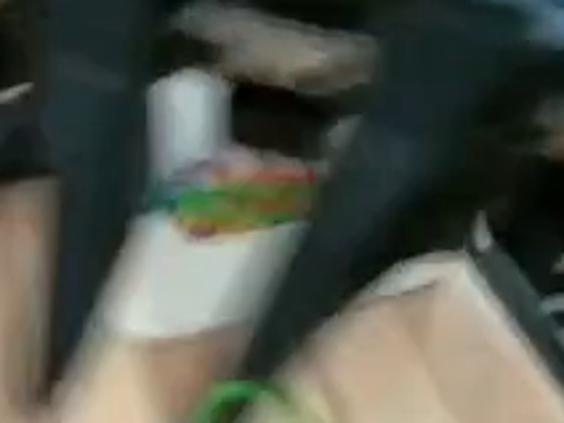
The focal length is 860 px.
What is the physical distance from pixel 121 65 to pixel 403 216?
0.053 metres

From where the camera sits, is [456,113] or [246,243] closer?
[456,113]

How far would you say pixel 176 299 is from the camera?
1.331ft

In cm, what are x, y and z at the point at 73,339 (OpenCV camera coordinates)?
(-3.3, 2.0, 13.3)

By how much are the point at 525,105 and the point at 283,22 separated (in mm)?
46

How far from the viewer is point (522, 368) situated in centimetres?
41.9

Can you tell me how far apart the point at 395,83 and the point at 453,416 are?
27.5 cm

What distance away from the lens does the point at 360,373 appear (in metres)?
0.405

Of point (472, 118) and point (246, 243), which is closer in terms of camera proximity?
point (472, 118)

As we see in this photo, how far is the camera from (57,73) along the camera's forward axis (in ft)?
0.474

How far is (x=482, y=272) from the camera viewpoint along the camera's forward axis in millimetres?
475

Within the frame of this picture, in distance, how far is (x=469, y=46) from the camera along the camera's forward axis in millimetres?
144

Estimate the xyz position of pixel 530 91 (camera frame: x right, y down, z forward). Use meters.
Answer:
(0.040, -0.019, 0.156)

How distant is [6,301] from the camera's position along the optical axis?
1.393ft

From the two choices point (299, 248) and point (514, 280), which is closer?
point (299, 248)

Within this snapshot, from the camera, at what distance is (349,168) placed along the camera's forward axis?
143 millimetres

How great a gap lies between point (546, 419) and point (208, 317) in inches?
6.19

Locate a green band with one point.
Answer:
(224,405)
